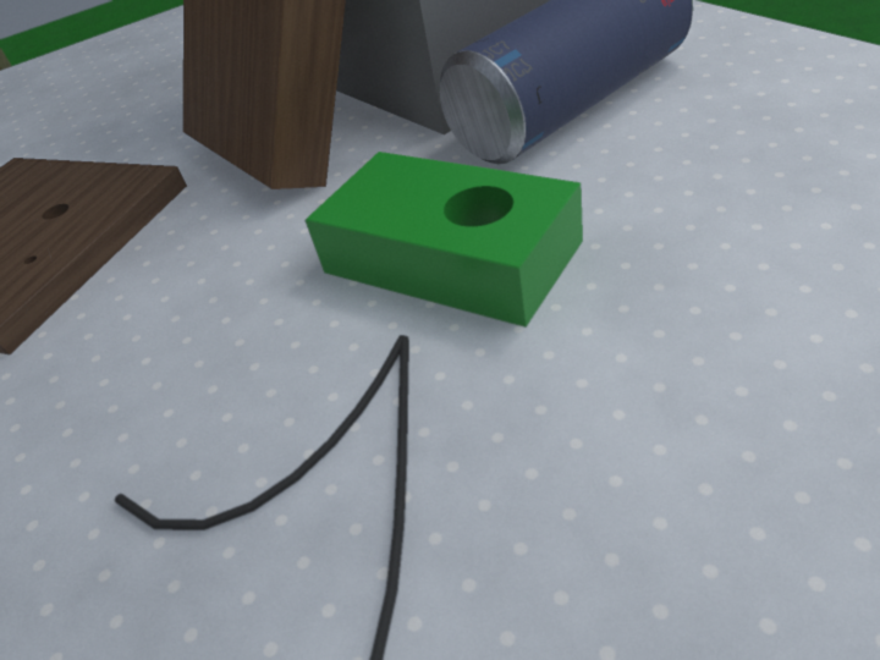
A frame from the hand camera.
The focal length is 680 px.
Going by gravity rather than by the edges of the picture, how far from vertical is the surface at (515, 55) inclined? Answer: 60 degrees.
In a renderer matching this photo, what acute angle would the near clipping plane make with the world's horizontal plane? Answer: 47 degrees.
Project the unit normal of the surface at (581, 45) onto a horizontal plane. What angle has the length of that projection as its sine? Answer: 55 degrees.
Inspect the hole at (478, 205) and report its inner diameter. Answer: 2.6 cm.
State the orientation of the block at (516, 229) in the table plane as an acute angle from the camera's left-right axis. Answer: 31 degrees.
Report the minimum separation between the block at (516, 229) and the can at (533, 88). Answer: 3.3 cm.
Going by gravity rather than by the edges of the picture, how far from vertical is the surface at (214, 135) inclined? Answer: 26 degrees.
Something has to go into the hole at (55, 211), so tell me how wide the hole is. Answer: 1.3 cm.
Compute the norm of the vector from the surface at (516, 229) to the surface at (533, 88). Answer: 8.6 cm.
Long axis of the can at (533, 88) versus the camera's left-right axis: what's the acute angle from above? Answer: 43 degrees.
